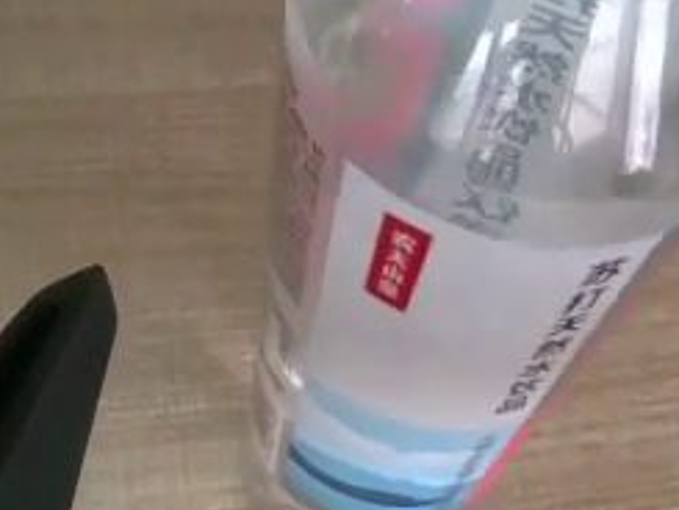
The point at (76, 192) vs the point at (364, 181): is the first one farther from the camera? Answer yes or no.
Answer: yes
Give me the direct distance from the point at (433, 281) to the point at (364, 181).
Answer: It comes to 1.3 cm.
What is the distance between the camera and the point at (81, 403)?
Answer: It's about 10.5 cm away.
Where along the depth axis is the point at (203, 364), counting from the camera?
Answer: Depth: 23.1 cm.
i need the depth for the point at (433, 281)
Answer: Estimated at 9.5 cm.
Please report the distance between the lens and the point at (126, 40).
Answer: 28.9 cm from the camera.
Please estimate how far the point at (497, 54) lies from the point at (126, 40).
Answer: The distance is about 23.1 cm.
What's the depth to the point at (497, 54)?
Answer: About 7.8 cm from the camera.
